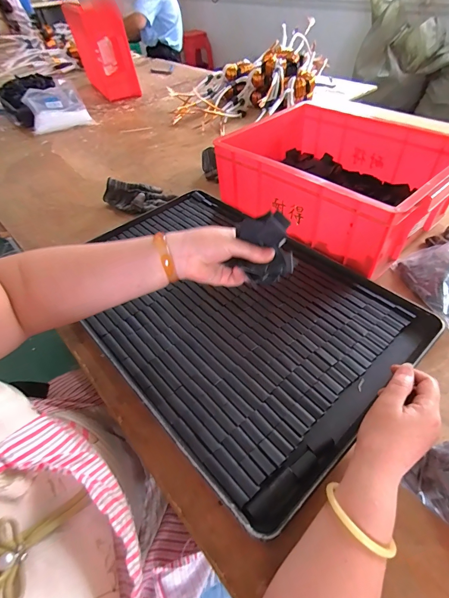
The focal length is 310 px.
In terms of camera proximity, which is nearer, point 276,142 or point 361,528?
point 361,528

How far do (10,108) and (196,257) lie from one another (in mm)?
1417

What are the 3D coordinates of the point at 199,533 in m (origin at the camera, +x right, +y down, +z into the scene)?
(-0.028, 0.261, 0.334)

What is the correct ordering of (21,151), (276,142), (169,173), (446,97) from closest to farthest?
(276,142) < (169,173) < (21,151) < (446,97)

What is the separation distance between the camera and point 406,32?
6.882 feet

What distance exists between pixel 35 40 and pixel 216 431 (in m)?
2.823

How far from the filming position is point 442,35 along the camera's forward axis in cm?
199.1

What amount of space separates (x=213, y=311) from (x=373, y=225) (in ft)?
0.915

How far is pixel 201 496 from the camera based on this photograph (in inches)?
13.94

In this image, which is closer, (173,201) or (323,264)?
(323,264)

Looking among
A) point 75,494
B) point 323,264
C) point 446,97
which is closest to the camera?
point 75,494

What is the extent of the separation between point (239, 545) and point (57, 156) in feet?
3.813

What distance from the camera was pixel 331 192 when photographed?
0.498m

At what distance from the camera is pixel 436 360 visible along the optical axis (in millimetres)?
432

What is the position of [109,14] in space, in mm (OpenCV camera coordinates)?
(-413, -1021, 1192)

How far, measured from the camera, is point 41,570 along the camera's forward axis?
0.214m

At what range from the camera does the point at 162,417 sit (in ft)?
1.282

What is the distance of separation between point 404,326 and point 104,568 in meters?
0.461

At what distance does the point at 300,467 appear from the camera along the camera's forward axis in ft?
1.125

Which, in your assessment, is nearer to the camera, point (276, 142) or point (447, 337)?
point (447, 337)

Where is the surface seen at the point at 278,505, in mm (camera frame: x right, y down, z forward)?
(58, 223, 323)

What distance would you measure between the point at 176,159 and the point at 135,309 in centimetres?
60.0

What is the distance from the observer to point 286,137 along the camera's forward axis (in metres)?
0.757
